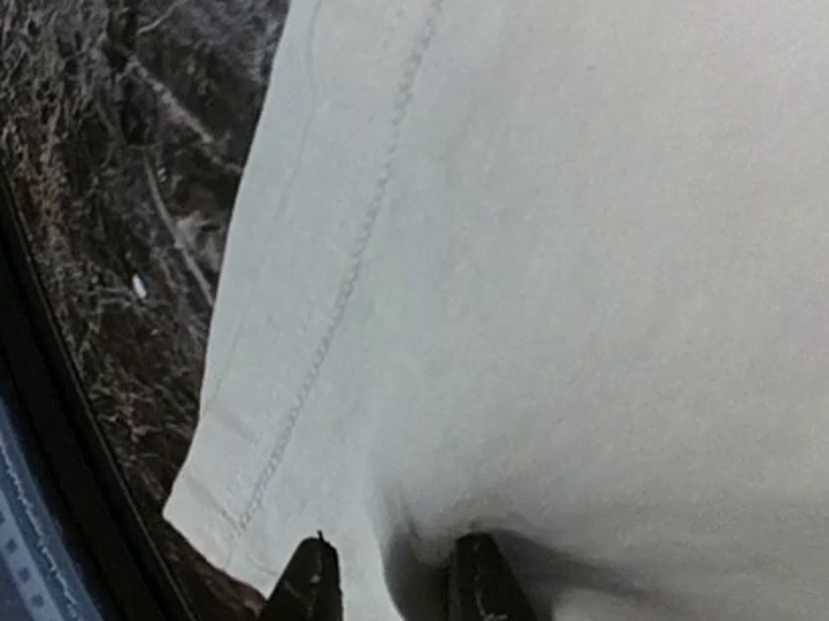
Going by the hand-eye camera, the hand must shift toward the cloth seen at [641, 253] up.
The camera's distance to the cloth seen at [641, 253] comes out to 8 centimeters.
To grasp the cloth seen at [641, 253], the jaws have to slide right.
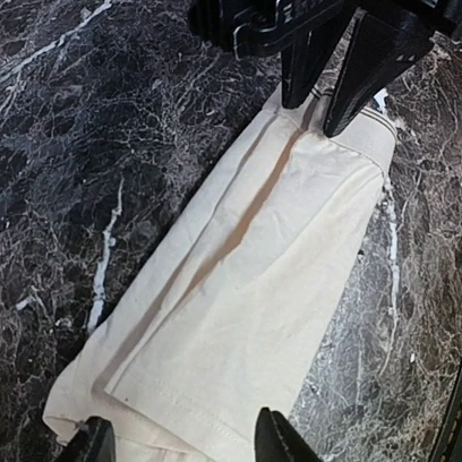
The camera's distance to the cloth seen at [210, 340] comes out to 17 centimeters.
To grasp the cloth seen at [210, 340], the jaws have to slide right.
